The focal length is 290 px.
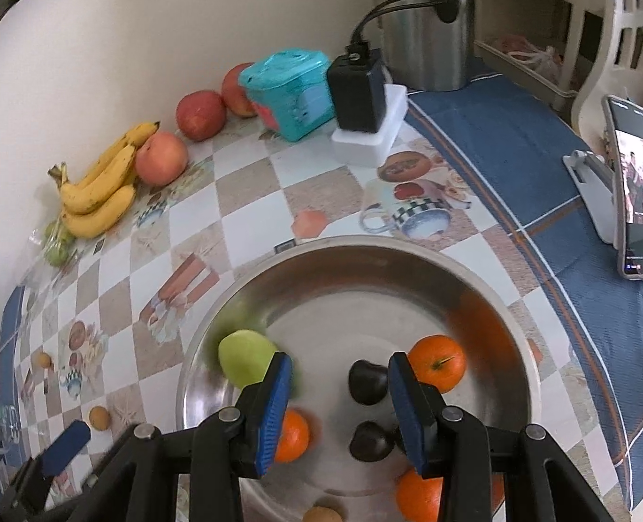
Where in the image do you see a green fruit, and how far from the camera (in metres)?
(245, 359), 0.165 metres

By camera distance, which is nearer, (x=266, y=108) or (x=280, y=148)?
(x=266, y=108)

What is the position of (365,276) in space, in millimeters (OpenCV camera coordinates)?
(30, 11, 194)

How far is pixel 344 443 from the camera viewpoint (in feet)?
0.52

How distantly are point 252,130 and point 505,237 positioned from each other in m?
0.31

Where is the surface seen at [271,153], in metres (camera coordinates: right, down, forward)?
(-0.055, -0.118, 0.297)

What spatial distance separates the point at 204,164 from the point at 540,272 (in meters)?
0.37

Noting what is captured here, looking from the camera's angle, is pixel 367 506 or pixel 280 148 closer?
pixel 367 506

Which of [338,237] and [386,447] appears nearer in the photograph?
[386,447]

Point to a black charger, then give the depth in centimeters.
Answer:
[358, 91], 19.6 centimeters

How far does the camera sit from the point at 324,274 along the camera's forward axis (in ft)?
0.65

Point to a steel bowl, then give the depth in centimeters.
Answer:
(189, 387), 17.0 centimeters

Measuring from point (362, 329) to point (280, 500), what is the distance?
0.14m

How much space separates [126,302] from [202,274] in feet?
0.36

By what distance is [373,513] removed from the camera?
129 mm

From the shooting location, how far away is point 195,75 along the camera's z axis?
1.111 feet

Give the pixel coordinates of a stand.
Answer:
[595, 200]

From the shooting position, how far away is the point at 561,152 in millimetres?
217

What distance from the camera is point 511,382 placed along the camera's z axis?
5.12 inches

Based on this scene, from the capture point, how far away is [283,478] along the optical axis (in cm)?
15.3

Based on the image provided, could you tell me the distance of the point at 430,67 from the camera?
28.4 cm
